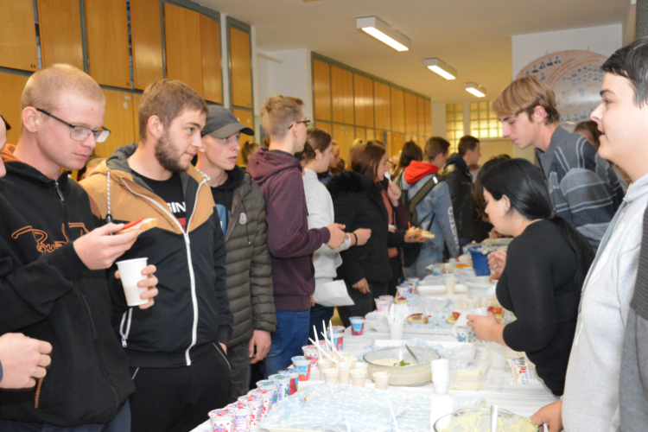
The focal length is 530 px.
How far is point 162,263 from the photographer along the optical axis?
198 centimetres

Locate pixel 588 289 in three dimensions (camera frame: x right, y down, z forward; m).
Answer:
(0.57, 0.16, 1.15)

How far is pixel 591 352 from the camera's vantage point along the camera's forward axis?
1.12 meters

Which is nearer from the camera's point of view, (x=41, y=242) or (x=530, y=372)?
(x=41, y=242)

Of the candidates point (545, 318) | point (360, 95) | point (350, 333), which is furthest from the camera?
point (360, 95)

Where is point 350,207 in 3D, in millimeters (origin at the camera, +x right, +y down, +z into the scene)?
(190, -59, 3850)

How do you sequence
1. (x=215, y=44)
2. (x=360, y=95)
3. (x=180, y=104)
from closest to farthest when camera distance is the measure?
(x=180, y=104), (x=215, y=44), (x=360, y=95)

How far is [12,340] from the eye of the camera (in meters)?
1.20

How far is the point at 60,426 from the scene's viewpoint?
4.95 feet

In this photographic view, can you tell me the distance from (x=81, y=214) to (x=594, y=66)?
7.12 m

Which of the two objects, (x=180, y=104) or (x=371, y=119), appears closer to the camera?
(x=180, y=104)

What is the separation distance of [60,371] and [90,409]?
0.46 feet

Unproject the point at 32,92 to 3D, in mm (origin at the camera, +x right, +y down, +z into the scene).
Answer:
(-875, -370, 1601)

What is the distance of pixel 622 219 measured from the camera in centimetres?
112

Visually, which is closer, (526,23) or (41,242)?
(41,242)

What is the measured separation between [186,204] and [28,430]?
96 cm

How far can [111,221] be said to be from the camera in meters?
1.96

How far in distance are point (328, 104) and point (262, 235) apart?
6.76m

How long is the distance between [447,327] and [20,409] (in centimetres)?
183

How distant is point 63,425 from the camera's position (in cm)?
150

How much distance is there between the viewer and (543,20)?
727 cm

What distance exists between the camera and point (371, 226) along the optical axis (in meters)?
3.87

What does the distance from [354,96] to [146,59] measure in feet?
18.2
